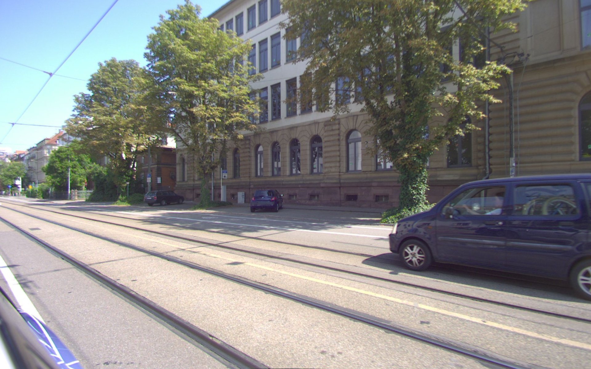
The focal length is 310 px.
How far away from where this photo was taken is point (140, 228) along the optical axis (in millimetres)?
11115

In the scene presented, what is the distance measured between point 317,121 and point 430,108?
481 inches

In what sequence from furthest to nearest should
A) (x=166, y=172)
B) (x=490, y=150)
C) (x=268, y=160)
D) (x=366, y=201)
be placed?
1. (x=166, y=172)
2. (x=268, y=160)
3. (x=366, y=201)
4. (x=490, y=150)

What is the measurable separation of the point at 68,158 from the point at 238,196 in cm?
4232

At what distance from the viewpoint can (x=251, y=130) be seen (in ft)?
83.8

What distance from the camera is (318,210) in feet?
64.9

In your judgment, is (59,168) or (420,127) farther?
(59,168)

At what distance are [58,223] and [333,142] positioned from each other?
16524 millimetres

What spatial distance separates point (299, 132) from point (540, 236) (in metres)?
21.2

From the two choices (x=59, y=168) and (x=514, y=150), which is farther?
(x=59, y=168)

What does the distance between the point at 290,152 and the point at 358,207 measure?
8349 millimetres

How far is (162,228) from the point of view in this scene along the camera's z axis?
11.1 meters

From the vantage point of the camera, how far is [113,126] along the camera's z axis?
98.1 feet

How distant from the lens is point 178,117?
73.7 feet

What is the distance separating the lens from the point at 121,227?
37.6 feet

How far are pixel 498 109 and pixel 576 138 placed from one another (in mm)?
3322

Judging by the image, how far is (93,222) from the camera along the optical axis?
13261mm

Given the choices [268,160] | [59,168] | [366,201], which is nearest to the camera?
[366,201]

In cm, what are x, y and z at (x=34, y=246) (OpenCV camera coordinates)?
(-636, 152, 760)

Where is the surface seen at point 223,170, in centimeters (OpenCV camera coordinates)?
(-609, -109, 2749)

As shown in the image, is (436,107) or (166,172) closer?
(436,107)

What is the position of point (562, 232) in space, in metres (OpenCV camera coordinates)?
(3.65, 0.64, 4.12)

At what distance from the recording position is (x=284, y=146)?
2586cm
